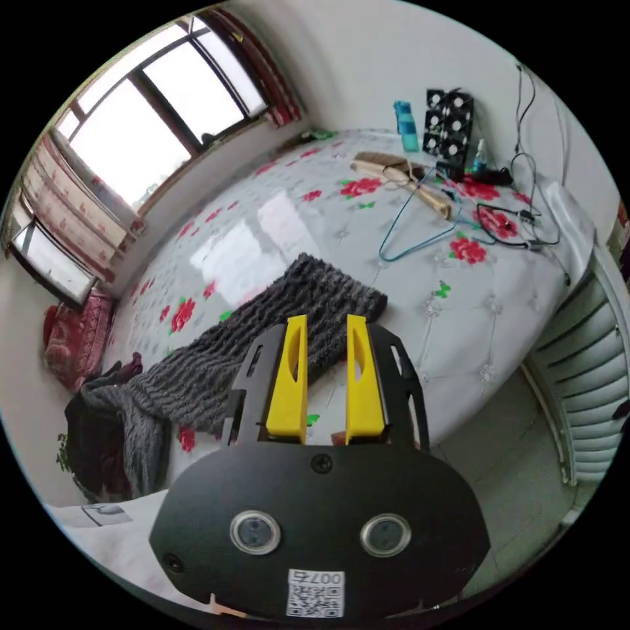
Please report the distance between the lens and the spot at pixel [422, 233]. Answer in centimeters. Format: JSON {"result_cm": 39.4}
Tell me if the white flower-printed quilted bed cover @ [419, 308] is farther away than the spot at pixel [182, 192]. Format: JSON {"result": false}
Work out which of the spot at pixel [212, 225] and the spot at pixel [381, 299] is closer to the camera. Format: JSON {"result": "spot at pixel [381, 299]"}
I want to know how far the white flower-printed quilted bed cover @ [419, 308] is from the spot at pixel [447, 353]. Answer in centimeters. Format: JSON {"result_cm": 9.9}
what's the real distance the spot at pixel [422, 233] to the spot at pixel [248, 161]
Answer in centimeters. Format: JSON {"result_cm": 187.1}
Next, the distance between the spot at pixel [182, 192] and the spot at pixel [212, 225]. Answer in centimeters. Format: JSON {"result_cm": 95.7}
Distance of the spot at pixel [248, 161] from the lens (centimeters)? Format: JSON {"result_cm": 132.3}
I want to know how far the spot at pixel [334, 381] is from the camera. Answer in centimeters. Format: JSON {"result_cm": 31.8}
